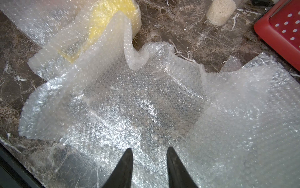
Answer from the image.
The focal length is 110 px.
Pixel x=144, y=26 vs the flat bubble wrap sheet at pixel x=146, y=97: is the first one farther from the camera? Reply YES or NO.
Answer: YES.
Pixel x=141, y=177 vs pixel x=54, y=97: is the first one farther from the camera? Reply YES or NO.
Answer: YES.
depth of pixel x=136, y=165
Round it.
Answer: 21 cm.
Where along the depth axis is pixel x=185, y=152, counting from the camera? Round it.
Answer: 22 cm.
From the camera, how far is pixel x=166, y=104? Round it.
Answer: 25 cm.
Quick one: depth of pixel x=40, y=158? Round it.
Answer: 21 cm.
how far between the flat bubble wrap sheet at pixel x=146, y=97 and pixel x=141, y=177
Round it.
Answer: 15 cm.
